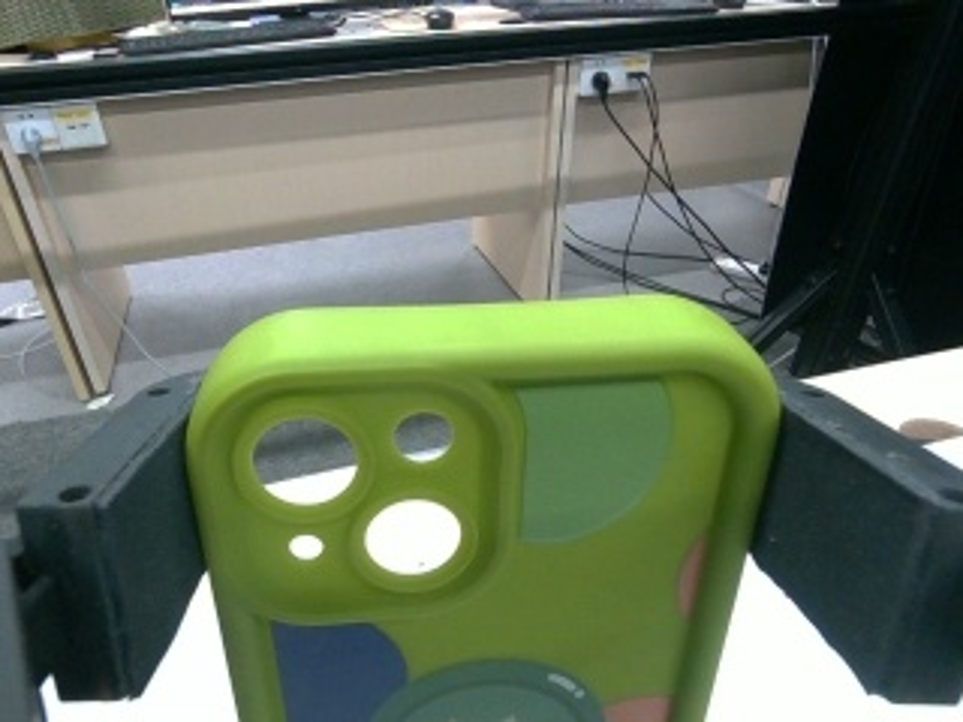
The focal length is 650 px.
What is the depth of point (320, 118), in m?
1.450
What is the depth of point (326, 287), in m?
2.141
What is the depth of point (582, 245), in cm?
218.0
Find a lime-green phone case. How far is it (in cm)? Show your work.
Pixel: (476, 579)
Opposite edges: (197, 509), (753, 509)
Size in pixels = 753 − 197 = 556 px
Real size ≈ 7.1 cm
Depth = focal length × real size ÷ size in pixels = 650 × 7.1 ÷ 556 = 8.3 cm
